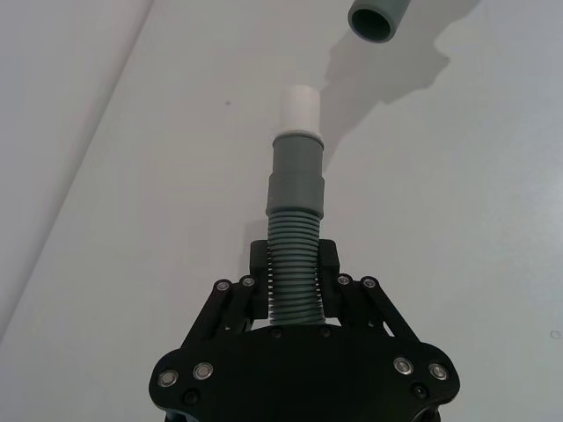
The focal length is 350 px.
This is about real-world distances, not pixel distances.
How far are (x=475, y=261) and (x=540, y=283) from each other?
3.9 cm

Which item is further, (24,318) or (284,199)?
(24,318)

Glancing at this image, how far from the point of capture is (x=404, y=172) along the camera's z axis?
0.261m

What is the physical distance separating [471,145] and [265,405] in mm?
249

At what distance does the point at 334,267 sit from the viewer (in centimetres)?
14.9

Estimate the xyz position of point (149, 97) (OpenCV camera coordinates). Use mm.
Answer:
(-129, -114, 339)

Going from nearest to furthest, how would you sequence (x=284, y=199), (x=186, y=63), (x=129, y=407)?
(x=284, y=199) → (x=129, y=407) → (x=186, y=63)

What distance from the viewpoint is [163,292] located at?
0.855 ft

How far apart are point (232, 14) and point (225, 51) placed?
0.171 ft

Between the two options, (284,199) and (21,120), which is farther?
(21,120)

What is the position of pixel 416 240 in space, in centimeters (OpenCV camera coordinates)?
(9.5, 1.9, 24.1)

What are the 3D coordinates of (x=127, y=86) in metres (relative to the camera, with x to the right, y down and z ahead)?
(-0.157, -0.129, 0.351)

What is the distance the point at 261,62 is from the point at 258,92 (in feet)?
0.118

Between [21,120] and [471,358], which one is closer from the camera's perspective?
[471,358]

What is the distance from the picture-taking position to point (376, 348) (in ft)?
0.329

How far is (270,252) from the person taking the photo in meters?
0.154

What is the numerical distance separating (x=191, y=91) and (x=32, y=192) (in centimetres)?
17.7

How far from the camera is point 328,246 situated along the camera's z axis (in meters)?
0.155

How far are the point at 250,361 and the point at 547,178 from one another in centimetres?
25.2

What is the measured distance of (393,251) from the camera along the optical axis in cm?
24.1

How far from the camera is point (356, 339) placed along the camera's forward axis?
103 mm

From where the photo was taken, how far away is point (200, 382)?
9.2cm

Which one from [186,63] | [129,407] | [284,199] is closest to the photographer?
[284,199]
